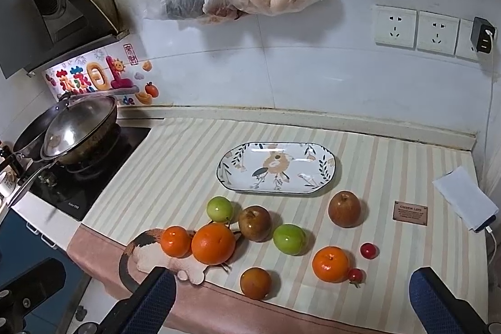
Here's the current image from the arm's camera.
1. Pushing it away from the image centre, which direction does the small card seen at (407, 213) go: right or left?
Right.
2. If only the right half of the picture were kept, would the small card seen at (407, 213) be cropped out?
No.
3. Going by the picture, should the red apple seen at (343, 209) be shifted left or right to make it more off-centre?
Right.
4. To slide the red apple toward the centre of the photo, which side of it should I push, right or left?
Right.
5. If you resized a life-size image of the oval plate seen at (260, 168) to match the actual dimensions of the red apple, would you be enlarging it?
No.
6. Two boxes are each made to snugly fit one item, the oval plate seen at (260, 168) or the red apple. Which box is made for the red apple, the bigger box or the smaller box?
The smaller box.
